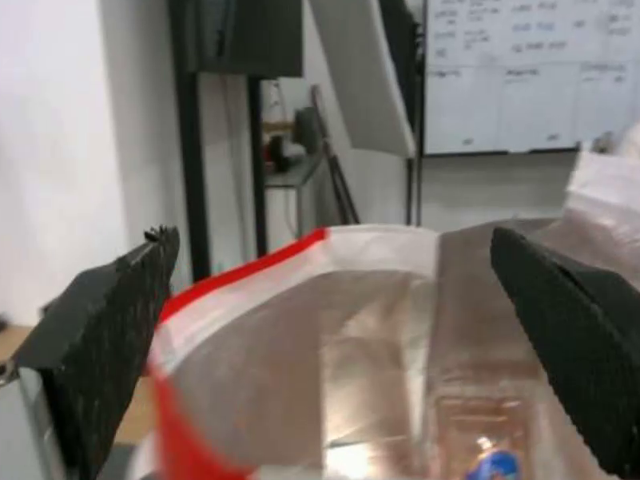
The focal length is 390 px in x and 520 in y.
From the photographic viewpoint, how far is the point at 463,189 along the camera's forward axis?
108.29 inches

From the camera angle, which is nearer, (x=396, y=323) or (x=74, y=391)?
(x=74, y=391)

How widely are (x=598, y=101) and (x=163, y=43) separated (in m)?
2.609

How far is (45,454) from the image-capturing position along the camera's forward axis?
0.202ft

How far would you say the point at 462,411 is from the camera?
36.0 cm

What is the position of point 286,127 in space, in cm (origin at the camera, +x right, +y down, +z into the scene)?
(-20.4, -51.2, 233.8)

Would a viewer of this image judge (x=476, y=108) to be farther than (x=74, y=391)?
Yes

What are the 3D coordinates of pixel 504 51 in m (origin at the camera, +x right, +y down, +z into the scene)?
(1.150, -0.884, 2.430)

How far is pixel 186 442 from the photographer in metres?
0.143

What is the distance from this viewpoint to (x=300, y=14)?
153.9 cm

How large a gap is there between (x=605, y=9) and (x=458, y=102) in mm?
894

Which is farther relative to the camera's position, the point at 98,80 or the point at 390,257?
the point at 98,80

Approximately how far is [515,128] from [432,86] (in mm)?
559

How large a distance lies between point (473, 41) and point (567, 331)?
269.2cm

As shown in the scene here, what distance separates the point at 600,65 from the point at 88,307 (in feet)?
9.866

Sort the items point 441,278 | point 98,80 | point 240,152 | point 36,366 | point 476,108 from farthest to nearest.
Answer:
point 476,108 > point 240,152 > point 98,80 > point 441,278 > point 36,366

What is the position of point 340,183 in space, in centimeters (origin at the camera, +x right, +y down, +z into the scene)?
(14.7, -30.6, 278.6)

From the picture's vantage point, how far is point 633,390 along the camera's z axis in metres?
0.076

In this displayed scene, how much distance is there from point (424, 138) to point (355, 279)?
94.22 inches

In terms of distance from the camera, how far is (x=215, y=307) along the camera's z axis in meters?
0.269

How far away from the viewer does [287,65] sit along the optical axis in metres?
1.374

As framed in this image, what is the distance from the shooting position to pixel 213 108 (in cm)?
112.8

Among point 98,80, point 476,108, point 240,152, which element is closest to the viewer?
point 98,80
